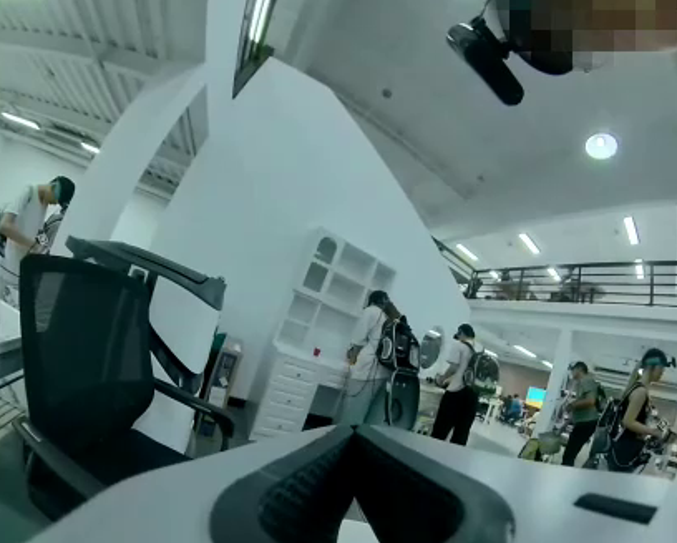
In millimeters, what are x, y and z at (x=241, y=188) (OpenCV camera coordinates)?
(-903, -787, 2246)

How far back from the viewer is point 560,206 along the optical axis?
4521 mm

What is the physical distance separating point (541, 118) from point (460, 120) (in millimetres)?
1621

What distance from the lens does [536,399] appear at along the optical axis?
4.582 metres

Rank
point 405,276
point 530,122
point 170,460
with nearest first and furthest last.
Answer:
point 170,460
point 405,276
point 530,122

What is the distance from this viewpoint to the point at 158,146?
1.341 m

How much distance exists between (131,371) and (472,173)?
7.093m

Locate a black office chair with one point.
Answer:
(93,364)

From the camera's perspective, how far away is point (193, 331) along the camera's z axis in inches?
34.72

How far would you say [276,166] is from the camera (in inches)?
93.90

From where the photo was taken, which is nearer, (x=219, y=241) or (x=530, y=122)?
(x=219, y=241)

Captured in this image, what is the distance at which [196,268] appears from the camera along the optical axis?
2.040 metres

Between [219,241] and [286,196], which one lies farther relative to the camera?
[286,196]

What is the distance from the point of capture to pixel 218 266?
2113 mm

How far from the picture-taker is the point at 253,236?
2251 millimetres

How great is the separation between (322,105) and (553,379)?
17.242 ft

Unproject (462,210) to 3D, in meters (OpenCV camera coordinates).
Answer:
(3.304, -1.720, 6.301)

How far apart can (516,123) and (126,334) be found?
6148 millimetres
